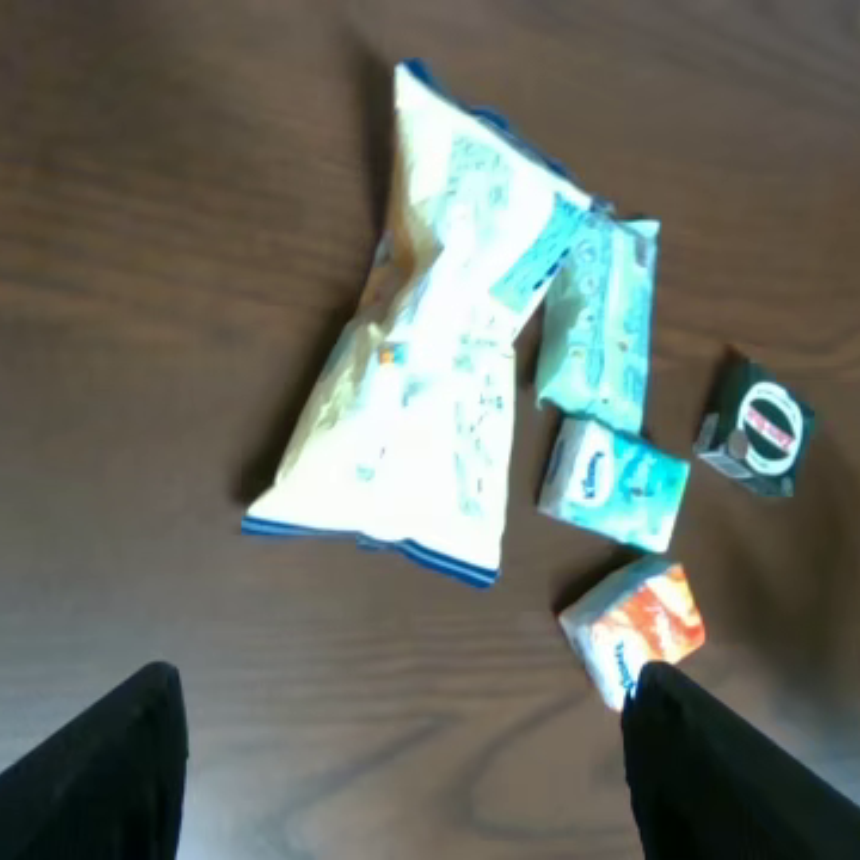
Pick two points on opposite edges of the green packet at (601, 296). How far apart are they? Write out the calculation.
True span: about 10.4 cm
Opposite edges: (588, 416), (610, 219)
Apparent span = sqrt((610 - 588)^2 + (416 - 219)^2) = 198 px
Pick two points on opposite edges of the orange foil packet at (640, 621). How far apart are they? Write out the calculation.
True span: about 6.8 cm
Opposite edges: (586, 664), (686, 586)
Apparent span = sqrt((686 - 586)^2 + (664 - 586)^2) = 127 px
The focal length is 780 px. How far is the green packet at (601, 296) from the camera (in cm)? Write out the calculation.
Distance from the camera = focal length * true span / apparent span = 780 * 10.4 / 198 = 41.0 cm
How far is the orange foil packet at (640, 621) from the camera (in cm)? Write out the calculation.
Distance from the camera = focal length * true span / apparent span = 780 * 6.8 / 127 = 41.8 cm
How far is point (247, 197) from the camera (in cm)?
35.2
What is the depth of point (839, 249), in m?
0.538
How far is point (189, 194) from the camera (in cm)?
34.1
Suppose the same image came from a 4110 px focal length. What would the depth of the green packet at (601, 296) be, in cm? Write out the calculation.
Distance from the camera = focal length * true span / apparent span = 4110 * 10.4 / 198 = 215.9 cm
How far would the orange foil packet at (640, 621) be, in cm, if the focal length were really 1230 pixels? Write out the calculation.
Distance from the camera = focal length * true span / apparent span = 1230 * 6.8 / 127 = 65.9 cm
